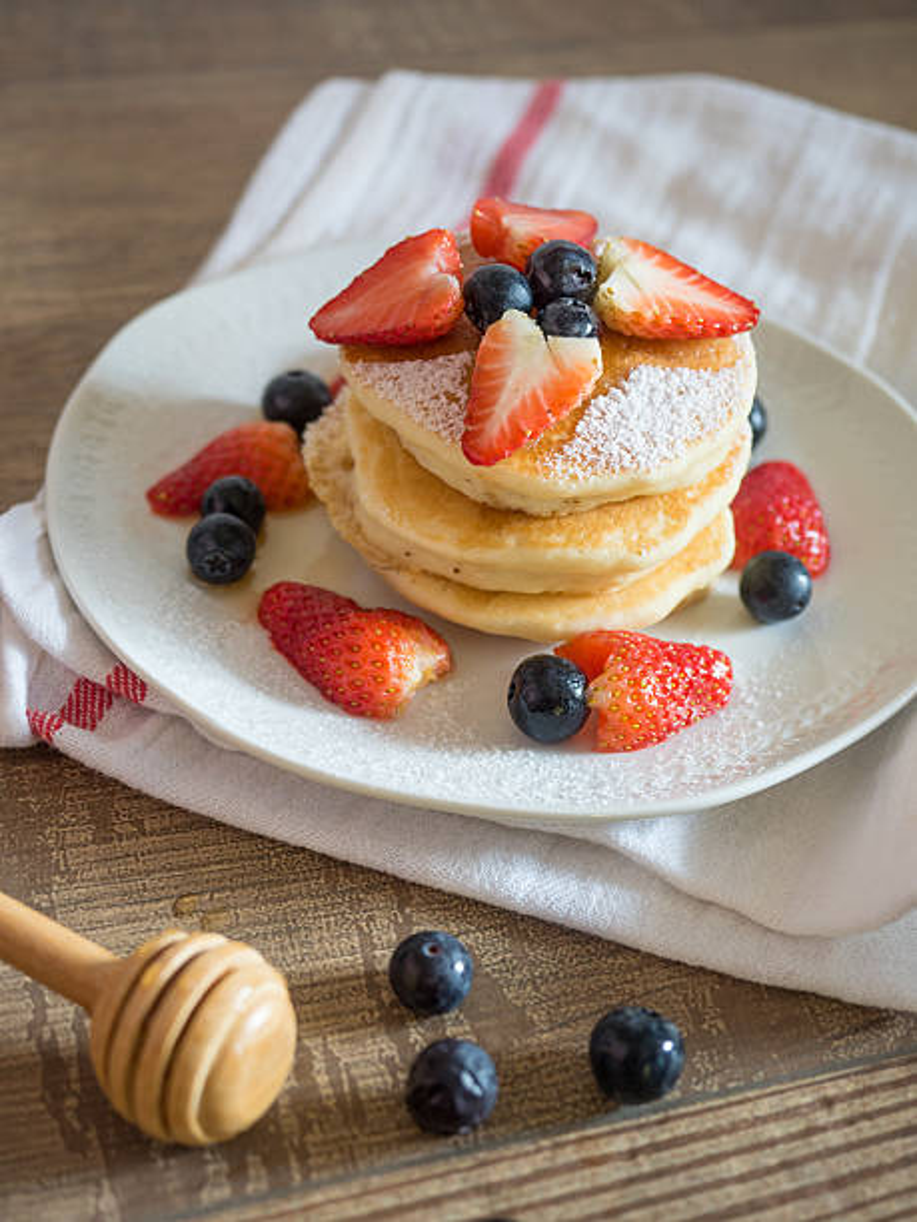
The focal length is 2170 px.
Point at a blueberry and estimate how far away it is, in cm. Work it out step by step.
Location: (452, 1087)
Endpoints: (426, 1129), (476, 1045)
Size in pixels = √((476 - 426)² + (1129 - 1045)²) = 98 px
Real size ≈ 1.6 cm
Distance from the camera = focal length · real size / size in pixels = 2170 · 1.6 / 98 = 35.4 cm
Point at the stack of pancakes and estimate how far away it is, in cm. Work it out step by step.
Location: (550, 496)
Endpoints: (314, 488), (742, 476)
Size in pixels = √((742 - 314)² + (488 - 476)²) = 428 px
Real size ≈ 8.4 cm
Distance from the camera = focal length · real size / size in pixels = 2170 · 8.4 / 428 = 42.6 cm
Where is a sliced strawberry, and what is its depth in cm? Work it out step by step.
Location: (352, 647)
Endpoints: (258, 608), (430, 681)
Size in pixels = √((430 - 258)² + (681 - 608)²) = 187 px
Real size ≈ 3.6 cm
Distance from the camera = focal length · real size / size in pixels = 2170 · 3.6 / 187 = 41.8 cm
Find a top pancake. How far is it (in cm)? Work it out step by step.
Location: (594, 442)
Endpoints: (354, 394), (746, 418)
Size in pixels = √((746 - 354)² + (418 - 394)²) = 393 px
Real size ≈ 7.6 cm
Distance from the camera = focal length · real size / size in pixels = 2170 · 7.6 / 393 = 42.0 cm
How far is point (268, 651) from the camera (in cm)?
42.3
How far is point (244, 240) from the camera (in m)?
0.551
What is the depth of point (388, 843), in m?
0.399
